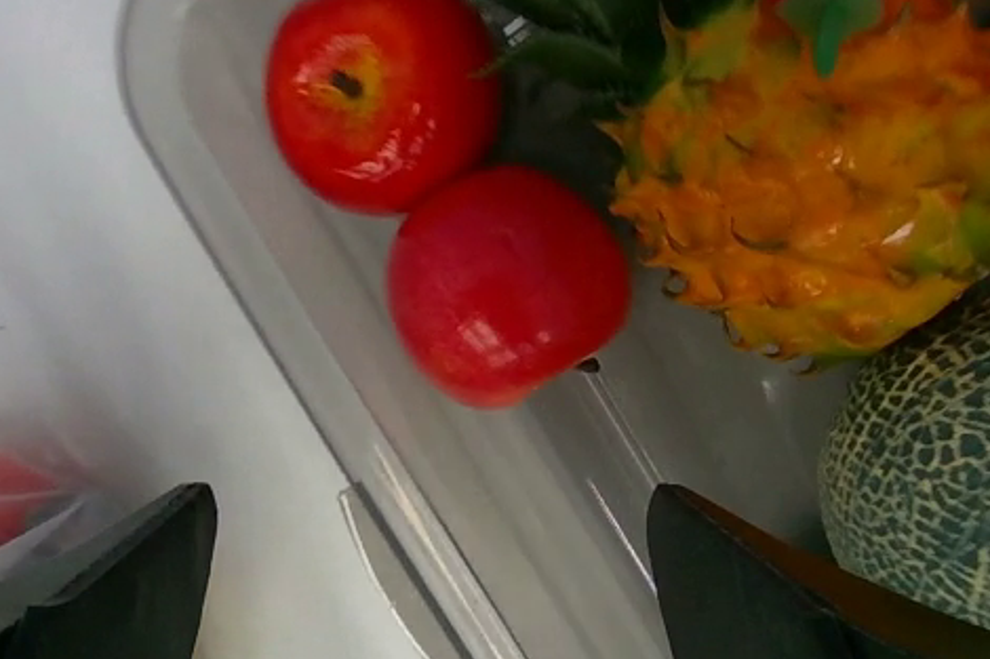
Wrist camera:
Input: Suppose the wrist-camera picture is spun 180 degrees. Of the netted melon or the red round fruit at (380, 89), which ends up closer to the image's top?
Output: the netted melon
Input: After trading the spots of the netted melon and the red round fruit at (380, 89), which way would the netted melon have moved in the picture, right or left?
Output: left
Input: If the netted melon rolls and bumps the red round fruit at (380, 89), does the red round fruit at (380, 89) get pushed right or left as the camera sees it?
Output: left
